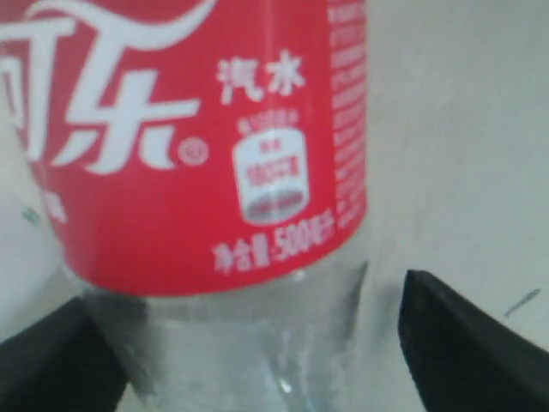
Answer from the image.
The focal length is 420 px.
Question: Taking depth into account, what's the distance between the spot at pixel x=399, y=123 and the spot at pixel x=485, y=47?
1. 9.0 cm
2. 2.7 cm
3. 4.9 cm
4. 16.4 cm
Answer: 2. 2.7 cm

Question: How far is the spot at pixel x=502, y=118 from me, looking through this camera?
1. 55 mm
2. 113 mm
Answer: 2. 113 mm

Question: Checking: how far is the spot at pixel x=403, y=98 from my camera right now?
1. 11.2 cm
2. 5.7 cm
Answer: 1. 11.2 cm

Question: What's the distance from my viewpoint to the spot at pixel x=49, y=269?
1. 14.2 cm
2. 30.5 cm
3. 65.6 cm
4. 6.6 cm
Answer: 1. 14.2 cm

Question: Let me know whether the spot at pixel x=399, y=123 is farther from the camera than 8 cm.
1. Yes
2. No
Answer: 1. Yes

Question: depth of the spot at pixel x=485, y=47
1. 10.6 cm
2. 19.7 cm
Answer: 1. 10.6 cm

